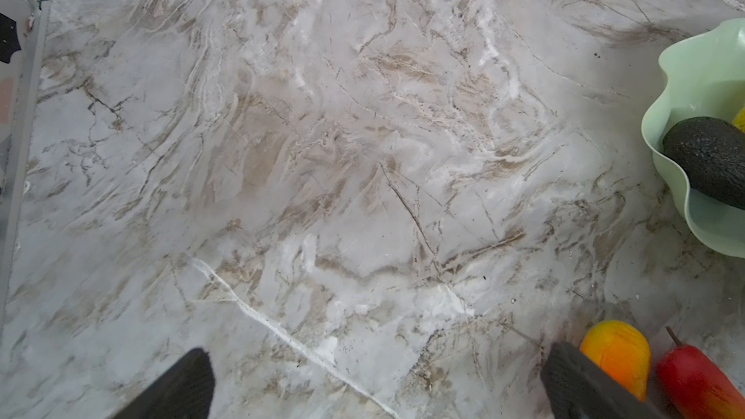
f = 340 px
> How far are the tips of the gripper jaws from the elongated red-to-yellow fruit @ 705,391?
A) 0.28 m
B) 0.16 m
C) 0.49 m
A) 0.28 m
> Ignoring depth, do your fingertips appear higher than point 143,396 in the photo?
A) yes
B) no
A) yes
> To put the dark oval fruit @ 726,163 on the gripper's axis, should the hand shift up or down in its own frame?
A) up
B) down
B) down
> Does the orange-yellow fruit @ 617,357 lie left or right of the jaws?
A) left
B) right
B) right
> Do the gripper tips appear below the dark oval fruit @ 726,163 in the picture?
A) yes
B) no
A) yes
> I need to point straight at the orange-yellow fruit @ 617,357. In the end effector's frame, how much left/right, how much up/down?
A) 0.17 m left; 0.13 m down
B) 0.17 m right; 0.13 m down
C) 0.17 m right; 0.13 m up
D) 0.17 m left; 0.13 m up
B) 0.17 m right; 0.13 m down
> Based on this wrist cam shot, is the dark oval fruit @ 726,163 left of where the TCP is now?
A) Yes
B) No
B) No
